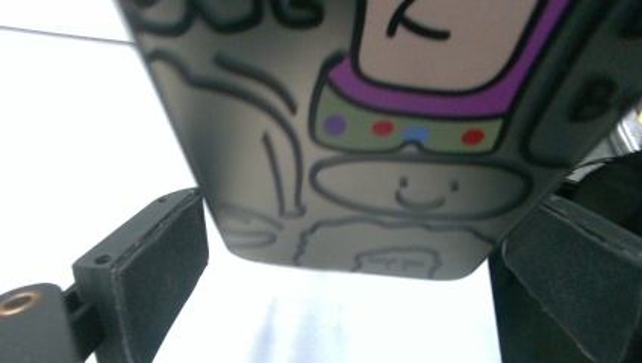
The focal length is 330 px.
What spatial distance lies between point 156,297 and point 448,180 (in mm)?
68

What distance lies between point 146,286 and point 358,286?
0.325 feet

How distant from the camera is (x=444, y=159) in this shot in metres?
0.061

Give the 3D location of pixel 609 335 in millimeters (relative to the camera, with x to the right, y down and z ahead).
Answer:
(58, 31, 65)

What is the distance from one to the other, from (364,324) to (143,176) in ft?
0.435

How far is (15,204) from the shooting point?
15.9cm

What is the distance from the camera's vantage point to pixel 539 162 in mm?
59

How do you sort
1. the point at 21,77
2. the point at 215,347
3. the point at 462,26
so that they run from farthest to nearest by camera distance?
the point at 21,77
the point at 215,347
the point at 462,26

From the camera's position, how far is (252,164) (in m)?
0.068

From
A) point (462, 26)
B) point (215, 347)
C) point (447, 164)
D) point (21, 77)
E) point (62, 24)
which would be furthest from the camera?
point (62, 24)

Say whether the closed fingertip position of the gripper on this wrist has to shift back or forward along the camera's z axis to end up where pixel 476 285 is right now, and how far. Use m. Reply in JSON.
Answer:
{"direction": "forward", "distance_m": 0.038}

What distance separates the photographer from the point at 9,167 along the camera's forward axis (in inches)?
6.67

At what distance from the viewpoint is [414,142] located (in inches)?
2.29

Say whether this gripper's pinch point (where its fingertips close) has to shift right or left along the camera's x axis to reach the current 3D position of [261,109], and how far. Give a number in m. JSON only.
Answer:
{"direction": "left", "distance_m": 0.020}

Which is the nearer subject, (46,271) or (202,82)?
(202,82)

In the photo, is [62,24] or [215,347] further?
[62,24]

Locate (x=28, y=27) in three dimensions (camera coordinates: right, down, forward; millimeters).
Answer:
(-203, -107, 226)

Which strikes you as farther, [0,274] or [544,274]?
[0,274]

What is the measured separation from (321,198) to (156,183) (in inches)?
5.04

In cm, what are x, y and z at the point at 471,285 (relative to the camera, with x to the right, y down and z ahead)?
(7.0, 4.8, 15.1)

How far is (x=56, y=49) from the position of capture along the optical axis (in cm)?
22.0

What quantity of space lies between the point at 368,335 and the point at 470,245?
76 mm

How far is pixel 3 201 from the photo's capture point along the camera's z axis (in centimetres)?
15.9

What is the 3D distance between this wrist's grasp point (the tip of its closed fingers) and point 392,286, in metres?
0.058

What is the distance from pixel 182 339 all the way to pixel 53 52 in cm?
21.2

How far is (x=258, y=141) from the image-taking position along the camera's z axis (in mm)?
62

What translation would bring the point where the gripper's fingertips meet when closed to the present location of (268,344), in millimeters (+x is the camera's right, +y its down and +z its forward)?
(-31, 59, 20)
